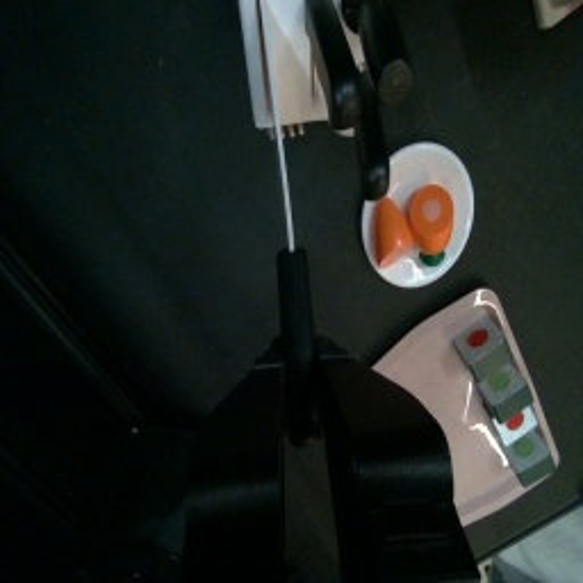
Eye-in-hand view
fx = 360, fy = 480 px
Estimate how far from the lens the point at (290, 552) is. Use millimetres. Answer in JSON.
Answer:
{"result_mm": 462}
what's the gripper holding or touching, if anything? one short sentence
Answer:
It is holding a thin metal tool by its black handle.
What's the distance from my viewpoint to the point at (520, 151)? Use millimetres. Answer in JSON.
Answer:
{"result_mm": 296}
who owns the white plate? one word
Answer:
Unknown
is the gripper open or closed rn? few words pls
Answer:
Closed on an object
The white plate at (445, 162) nearer to the lens than the long pink tray at (433, 376)? Answer in JSON.
Answer:
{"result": true}
